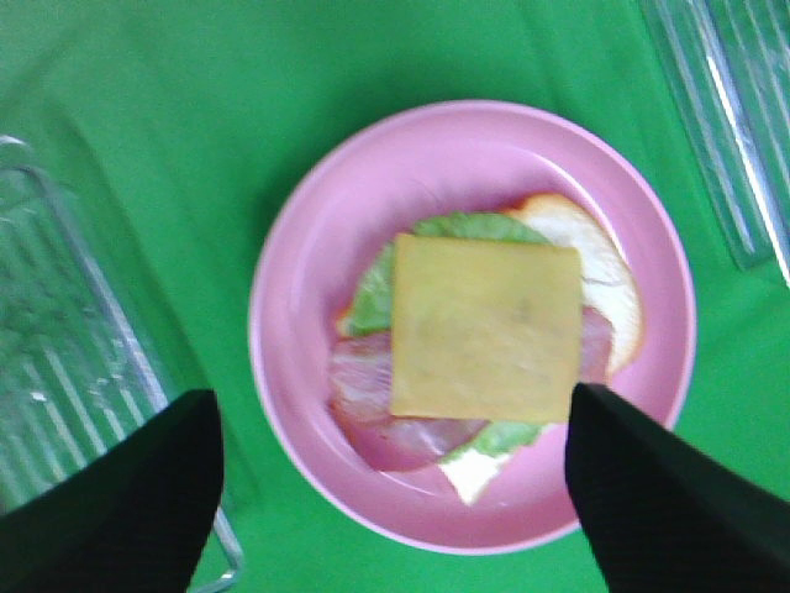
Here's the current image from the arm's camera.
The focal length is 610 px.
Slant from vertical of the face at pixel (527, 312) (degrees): 86
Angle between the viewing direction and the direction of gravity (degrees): 10
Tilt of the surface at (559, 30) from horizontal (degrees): 0
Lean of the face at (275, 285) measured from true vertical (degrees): 35
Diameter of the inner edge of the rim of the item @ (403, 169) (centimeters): 20.0
